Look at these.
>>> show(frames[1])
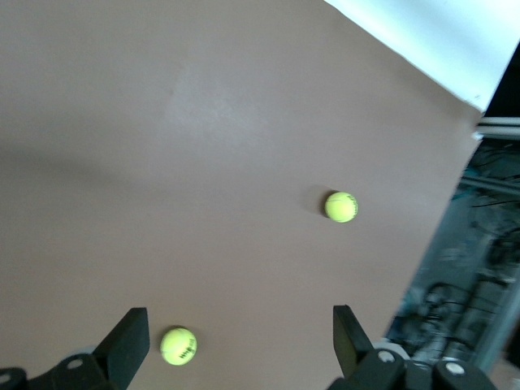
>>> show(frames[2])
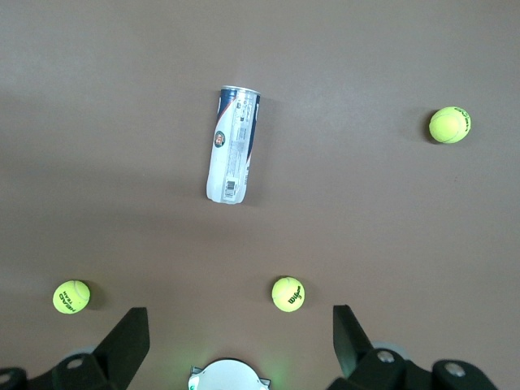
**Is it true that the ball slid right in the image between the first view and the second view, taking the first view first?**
yes

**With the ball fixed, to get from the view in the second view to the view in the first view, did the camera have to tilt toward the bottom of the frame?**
no

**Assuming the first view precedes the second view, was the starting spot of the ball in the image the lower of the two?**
yes

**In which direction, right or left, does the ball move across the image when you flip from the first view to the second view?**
right

